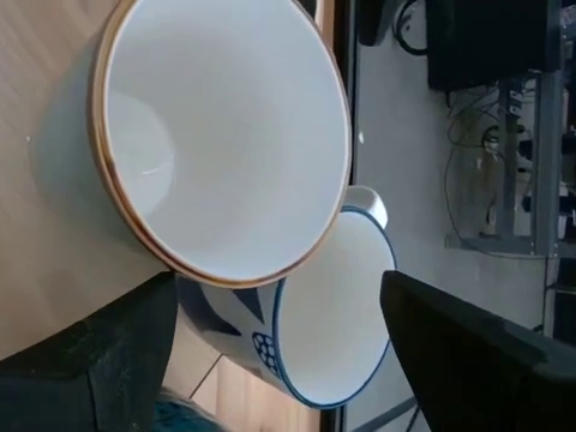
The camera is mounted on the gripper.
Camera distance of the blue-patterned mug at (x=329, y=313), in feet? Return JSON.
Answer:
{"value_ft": 0.6}
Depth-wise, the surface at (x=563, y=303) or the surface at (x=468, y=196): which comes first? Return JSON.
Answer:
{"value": "surface at (x=468, y=196)"}
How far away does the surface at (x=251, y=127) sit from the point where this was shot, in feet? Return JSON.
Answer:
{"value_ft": 0.4}
